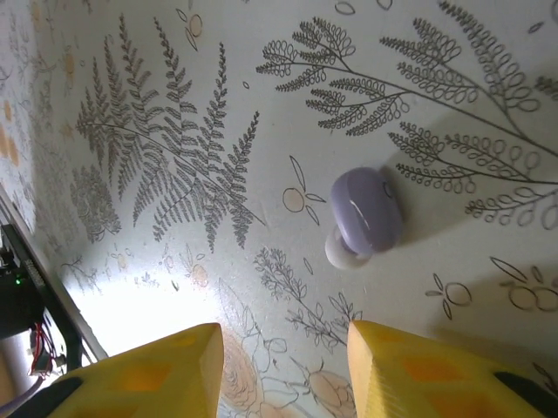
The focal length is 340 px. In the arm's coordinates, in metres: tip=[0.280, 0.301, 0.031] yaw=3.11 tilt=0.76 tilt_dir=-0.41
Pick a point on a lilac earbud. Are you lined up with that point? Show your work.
Lilac earbud: pixel (369, 230)
Spot straight below the gripper: (325, 312)
Gap right in the picture ≈ 0.020 m
Gap up in the picture ≈ 0.032 m
Picture right, in the arm's axes = (cos(yaw), sin(yaw)) = (cos(3.11), sin(3.11)) = (-1.000, 0.032)
Picture up, in the arm's axes = (-sin(yaw), cos(yaw)) = (-0.032, -1.000)
Move = gap right · picture right + gap up · picture up = 0.020 · (-1.000, 0.032) + 0.032 · (-0.032, -1.000) = (-0.021, -0.031) m
New position = tip + move = (0.280, 0.301) + (-0.021, -0.031) = (0.259, 0.270) m
Length of the move = √((-0.021)² + (-0.031)²) = 0.037 m
Lined up (within 0.02 m)? 0.037 ≥ 0.02, so no
